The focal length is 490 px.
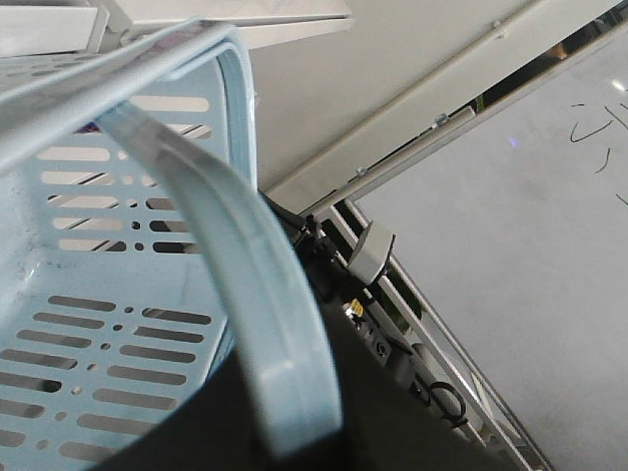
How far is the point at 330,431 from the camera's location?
0.07m

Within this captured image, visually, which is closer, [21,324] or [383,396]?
[383,396]

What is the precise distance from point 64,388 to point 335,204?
0.83 m

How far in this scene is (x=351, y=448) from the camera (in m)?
0.07

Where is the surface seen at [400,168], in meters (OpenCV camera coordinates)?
(0.177, -0.137, 1.008)

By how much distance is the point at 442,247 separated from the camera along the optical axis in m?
1.03

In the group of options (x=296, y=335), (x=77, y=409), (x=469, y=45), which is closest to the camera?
(x=296, y=335)

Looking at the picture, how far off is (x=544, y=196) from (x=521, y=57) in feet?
1.25

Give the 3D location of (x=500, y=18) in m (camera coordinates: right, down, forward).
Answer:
(0.421, -0.491, 1.111)

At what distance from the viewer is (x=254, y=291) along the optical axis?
0.07 meters

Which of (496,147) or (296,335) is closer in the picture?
(296,335)

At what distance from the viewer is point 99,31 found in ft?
1.08

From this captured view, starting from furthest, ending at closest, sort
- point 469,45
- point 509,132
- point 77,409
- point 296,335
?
point 469,45, point 509,132, point 77,409, point 296,335

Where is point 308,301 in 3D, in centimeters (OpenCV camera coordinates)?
(-0.1, 1.0, 7.6)

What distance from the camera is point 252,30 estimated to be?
0.58 meters

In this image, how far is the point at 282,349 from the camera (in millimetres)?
70

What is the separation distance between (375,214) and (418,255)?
0.406 ft

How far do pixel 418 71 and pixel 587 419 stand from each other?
2.798ft

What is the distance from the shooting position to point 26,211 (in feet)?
1.07

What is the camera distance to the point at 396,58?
1186 millimetres

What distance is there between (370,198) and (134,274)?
768 millimetres

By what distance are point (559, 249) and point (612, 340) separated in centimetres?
21.3

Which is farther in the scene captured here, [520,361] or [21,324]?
[520,361]
